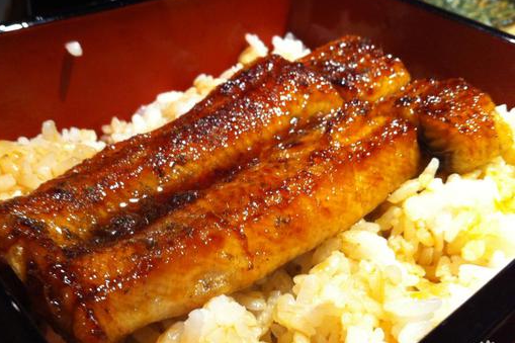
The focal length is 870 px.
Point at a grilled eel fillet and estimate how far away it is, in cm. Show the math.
Pixel: (256, 213)
Endpoints: (46, 315), (487, 100)
Apparent span = sqrt((487 - 46)^2 + (315 - 100)^2) = 491 px
Actual span: about 12.0 cm
Depth = focal length * actual span / apparent span = 870 * 12.0 / 491 = 21.3 cm
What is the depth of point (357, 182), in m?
0.23
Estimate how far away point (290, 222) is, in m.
0.21
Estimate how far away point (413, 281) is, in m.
0.23
